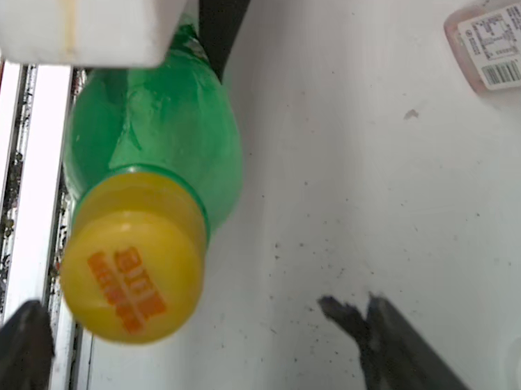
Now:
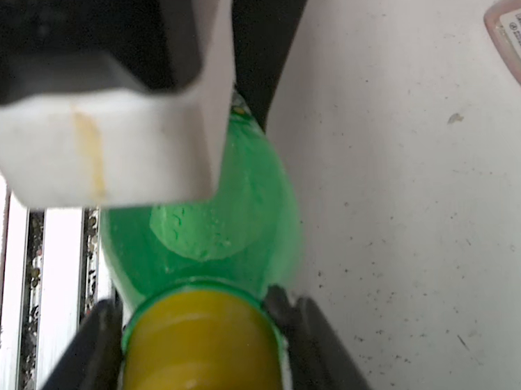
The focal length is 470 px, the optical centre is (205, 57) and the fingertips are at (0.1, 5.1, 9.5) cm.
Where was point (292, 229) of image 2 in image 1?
[235, 156]
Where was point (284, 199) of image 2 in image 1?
[230, 125]
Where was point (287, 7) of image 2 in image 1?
out of view
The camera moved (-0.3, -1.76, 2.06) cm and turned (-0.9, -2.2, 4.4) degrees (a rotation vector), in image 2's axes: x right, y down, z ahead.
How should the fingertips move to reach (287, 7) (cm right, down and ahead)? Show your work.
Same point in image 1: out of view, so can't triangulate
Estimated depth ≈ 12.4 cm
Right of the camera = (x - centre x) × depth / focal length = (287 - 205) × 12.4 / 470 = 2.2 cm
Down from the camera = (y - centre y) × depth / focal length = (7 - 57) × 12.4 / 470 = -1.3 cm
Offset = (right, down, depth) - fingertips = (2.2, -1.3, 12.4) - (0.1, 5.1, 9.5) = (2.1, -6.4, 2.9) cm
Between the fingers? no
